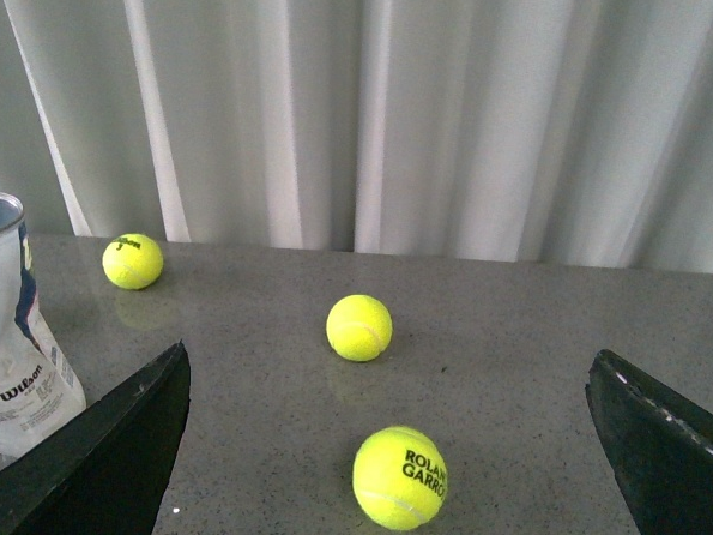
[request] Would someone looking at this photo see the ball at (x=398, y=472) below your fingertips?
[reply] yes
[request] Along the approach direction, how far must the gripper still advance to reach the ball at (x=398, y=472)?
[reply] 126 mm
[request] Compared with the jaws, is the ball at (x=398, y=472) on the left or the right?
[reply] right
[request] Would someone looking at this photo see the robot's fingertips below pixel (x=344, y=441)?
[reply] no
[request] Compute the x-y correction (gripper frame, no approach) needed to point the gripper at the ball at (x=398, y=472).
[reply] right by 29 mm; down by 217 mm
